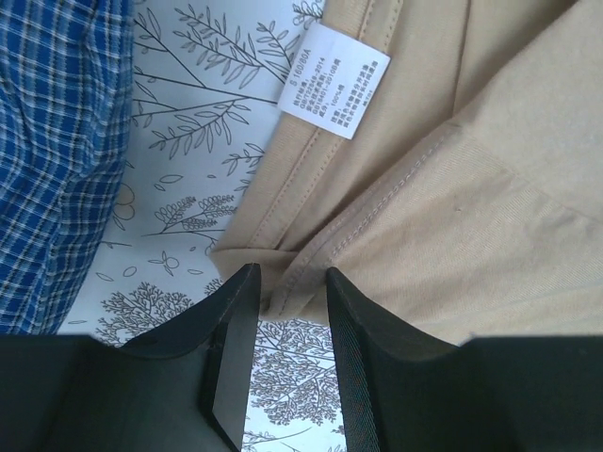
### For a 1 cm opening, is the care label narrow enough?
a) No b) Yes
a

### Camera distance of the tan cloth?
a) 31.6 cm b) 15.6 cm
b

